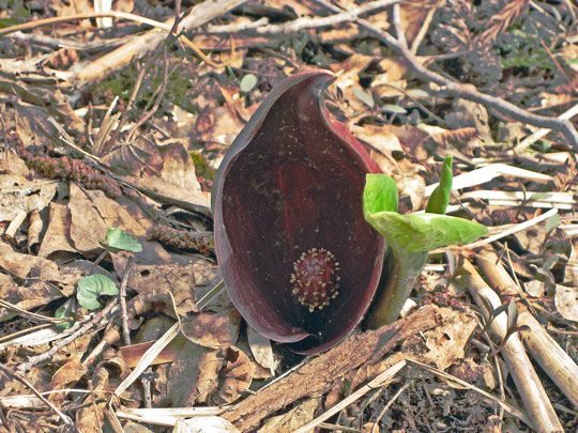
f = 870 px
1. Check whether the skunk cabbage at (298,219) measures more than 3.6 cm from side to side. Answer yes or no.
yes
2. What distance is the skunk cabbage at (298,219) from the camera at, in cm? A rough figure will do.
approximately 44 cm
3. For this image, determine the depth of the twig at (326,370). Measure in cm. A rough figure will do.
approximately 42 cm
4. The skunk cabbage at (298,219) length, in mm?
approximately 134 mm
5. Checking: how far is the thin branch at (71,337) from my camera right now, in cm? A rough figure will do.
approximately 41 cm
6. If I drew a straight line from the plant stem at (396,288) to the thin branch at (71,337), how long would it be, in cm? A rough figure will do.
approximately 16 cm
